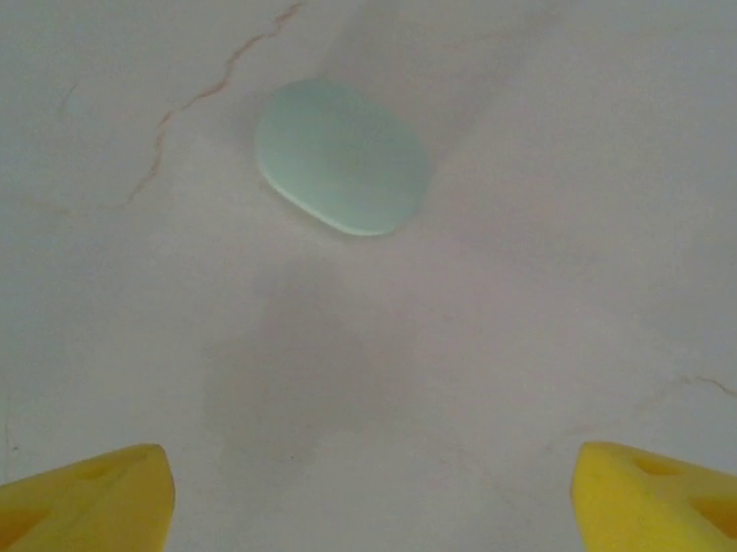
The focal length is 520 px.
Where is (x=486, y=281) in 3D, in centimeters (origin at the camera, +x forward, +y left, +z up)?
(19.8, -4.4, -0.2)

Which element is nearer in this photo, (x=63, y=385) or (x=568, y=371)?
(x=63, y=385)

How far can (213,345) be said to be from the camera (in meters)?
0.185

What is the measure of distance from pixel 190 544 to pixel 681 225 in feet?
0.729

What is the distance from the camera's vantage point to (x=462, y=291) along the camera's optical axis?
0.646ft

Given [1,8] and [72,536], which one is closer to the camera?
[72,536]

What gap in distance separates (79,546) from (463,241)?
6.20 inches

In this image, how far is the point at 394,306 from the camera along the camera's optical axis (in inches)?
7.62

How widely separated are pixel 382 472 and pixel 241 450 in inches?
2.04

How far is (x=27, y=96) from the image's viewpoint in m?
0.178

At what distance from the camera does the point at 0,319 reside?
17.6 centimetres

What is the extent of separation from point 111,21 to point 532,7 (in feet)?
0.515

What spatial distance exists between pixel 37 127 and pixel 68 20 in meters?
0.039

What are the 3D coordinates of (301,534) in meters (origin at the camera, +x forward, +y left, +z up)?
(0.188, 0.024, -0.093)

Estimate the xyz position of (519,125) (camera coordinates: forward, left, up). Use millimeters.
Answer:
(201, -58, 58)

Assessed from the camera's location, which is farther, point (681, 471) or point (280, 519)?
point (280, 519)

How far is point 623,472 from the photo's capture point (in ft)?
0.249

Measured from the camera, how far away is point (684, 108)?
8.26 inches

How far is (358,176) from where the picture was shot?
18.9cm

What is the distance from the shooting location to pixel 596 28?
0.674ft
